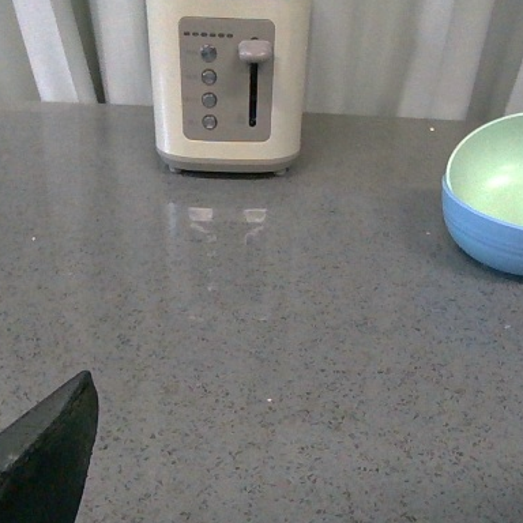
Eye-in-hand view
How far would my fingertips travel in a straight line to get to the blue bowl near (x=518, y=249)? 33.9 cm
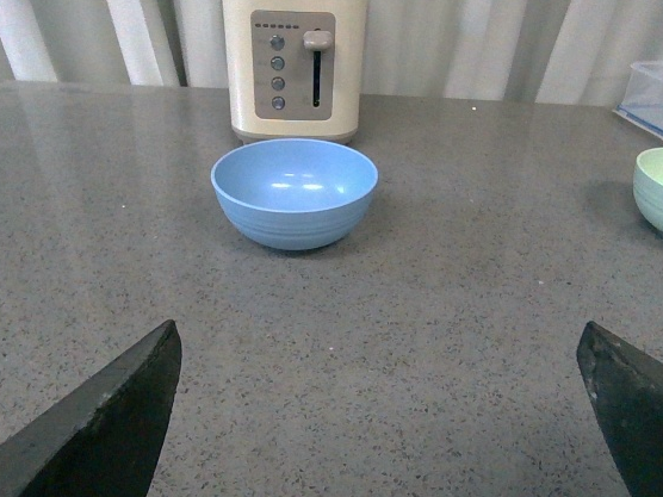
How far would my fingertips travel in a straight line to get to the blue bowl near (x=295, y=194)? 36.1 cm
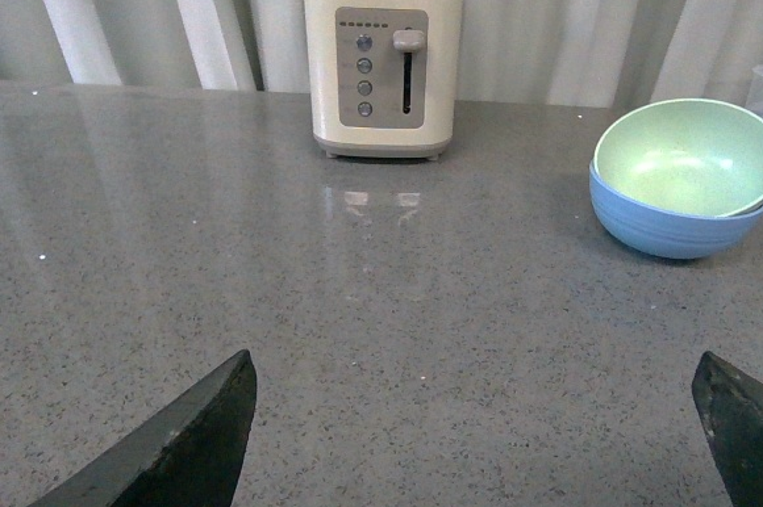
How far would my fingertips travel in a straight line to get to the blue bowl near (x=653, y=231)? 34.0 cm
